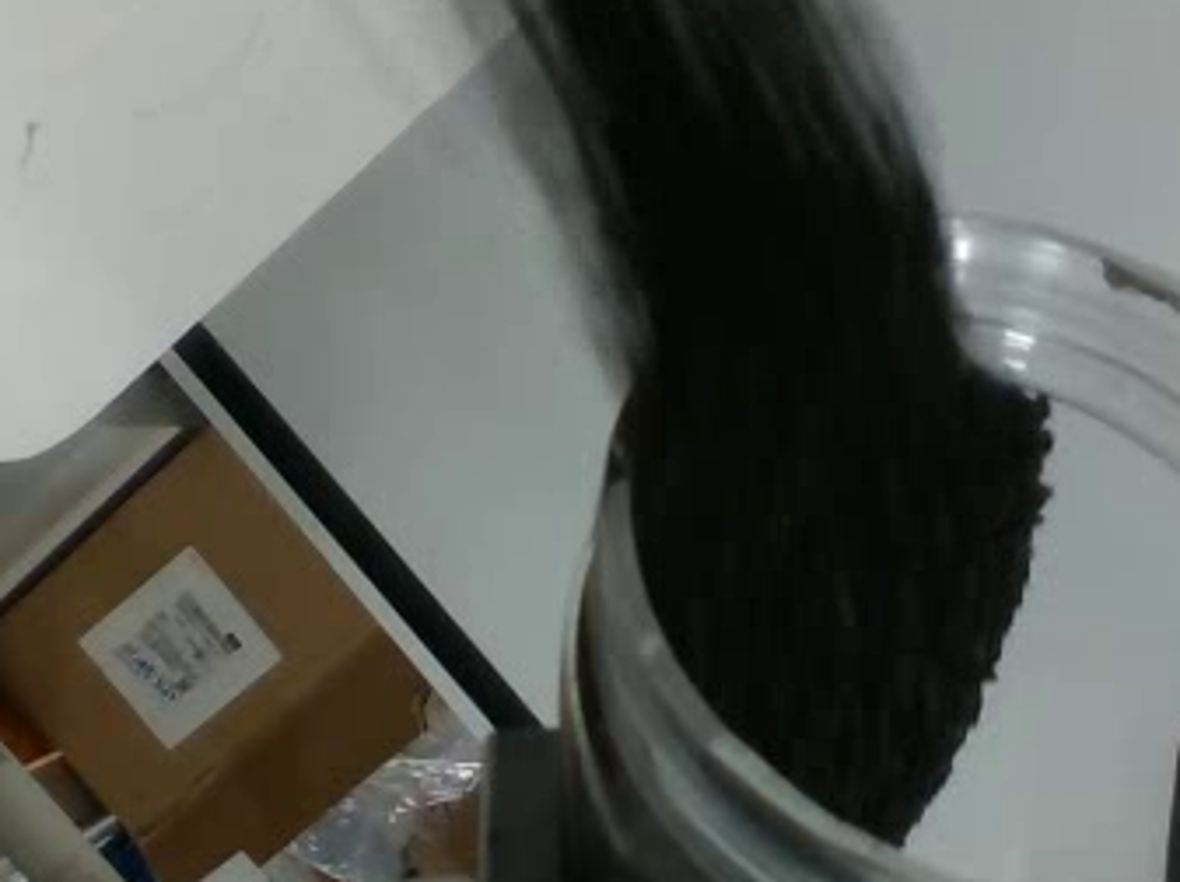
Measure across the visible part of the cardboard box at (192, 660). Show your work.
Real span ≈ 23.5 cm
Opposite edges: (90, 539), (320, 812)
Span in the image = √((320 − 90)² + (812 − 539)²) = 357 px
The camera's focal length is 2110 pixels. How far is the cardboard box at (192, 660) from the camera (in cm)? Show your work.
Depth = focal length × real span / span in the image = 2110 × 23.5 / 357 = 138.9 cm
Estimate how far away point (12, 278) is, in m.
0.646
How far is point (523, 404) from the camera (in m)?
1.206
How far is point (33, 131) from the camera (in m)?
0.564
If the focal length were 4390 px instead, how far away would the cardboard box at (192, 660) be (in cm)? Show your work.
Depth = focal length × real span / span in the image = 4390 × 23.5 / 357 = 289.0 cm
